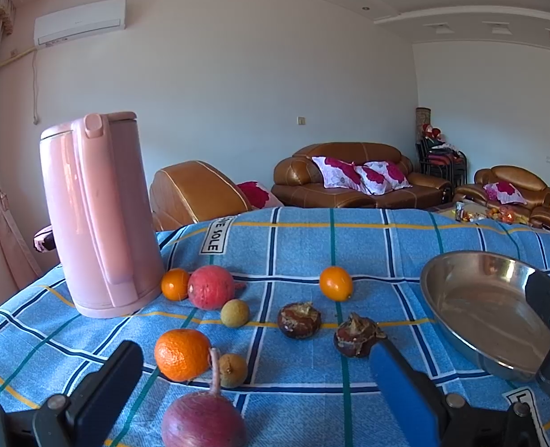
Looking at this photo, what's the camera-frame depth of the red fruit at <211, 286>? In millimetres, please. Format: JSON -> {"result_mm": 265}
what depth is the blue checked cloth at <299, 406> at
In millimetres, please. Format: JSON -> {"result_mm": 160}
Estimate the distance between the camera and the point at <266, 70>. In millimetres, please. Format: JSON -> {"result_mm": 2508}
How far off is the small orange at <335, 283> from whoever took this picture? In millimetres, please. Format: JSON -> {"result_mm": 280}
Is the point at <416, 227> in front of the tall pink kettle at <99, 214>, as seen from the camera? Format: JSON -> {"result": false}
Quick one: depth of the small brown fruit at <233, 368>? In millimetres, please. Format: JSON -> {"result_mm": 176}
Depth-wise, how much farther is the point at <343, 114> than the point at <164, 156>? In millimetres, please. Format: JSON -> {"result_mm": 911}
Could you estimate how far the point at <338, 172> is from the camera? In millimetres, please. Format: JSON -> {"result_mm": 2413}
